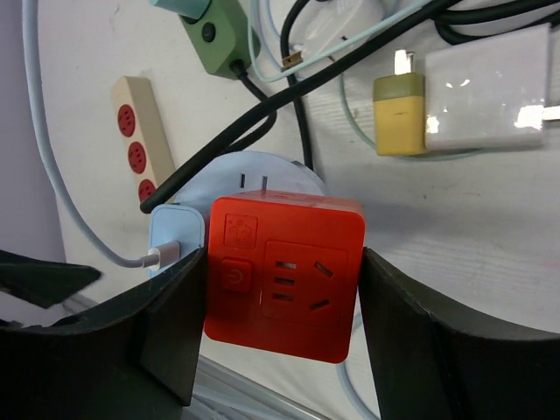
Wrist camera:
Operator: Estimate the real-world distance between the white adapter seen at x=486, y=87 and the yellow plug seen at x=398, y=114. [centimeters] Digits only.
Robot: 4.3
Operator: Could you tell me the width of the yellow plug in centimeters? Digits only.
Robot: 2.7
Operator: How much does the yellow plug measure along its longest side in centimeters? Digits only.
Robot: 6.1
Operator: Tell me how far into the scene the yellow plug sits, measured from the camera. [centimeters] Digits only.
Robot: 19.0
